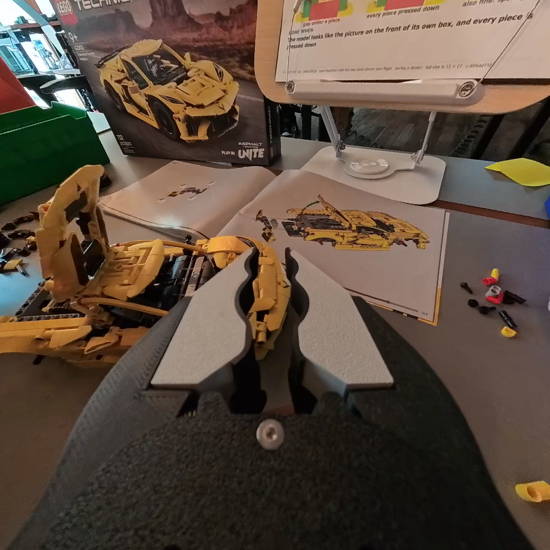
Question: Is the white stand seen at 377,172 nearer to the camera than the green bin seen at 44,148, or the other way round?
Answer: I'd say the white stand.

